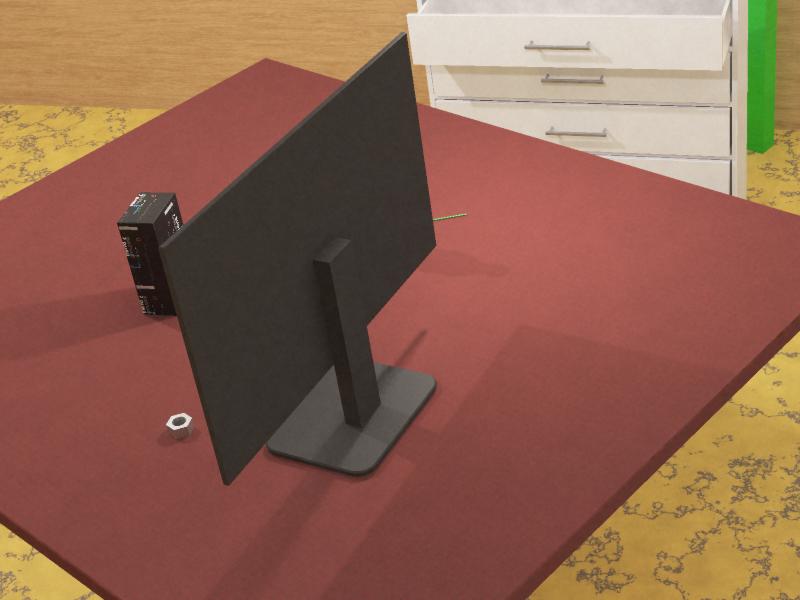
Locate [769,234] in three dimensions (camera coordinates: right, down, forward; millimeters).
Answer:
(575, -102, 2144)

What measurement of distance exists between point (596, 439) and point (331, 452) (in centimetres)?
35.1

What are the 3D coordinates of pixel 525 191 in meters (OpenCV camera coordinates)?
(0.214, -0.185, 2.351)

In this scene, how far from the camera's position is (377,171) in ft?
6.045

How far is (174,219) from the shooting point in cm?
215.3

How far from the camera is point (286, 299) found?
5.570 feet

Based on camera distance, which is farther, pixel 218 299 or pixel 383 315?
pixel 383 315

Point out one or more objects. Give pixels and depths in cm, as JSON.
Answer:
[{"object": "nut", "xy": [180, 425], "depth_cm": 194.5}, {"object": "box", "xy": [143, 243], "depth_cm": 210.8}]

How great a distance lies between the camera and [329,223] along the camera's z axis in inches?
69.16

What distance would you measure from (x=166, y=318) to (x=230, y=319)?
0.604 meters

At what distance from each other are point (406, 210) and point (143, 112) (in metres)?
3.157

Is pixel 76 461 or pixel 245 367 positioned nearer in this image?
pixel 245 367

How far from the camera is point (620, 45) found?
3.269 metres

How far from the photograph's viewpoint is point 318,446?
1853 millimetres

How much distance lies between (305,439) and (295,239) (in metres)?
0.318

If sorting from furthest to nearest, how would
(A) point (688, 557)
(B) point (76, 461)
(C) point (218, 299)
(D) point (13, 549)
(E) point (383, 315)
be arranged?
1. (D) point (13, 549)
2. (A) point (688, 557)
3. (E) point (383, 315)
4. (B) point (76, 461)
5. (C) point (218, 299)

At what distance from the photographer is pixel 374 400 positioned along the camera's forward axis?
1.892 m

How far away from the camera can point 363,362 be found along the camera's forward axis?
1.845m
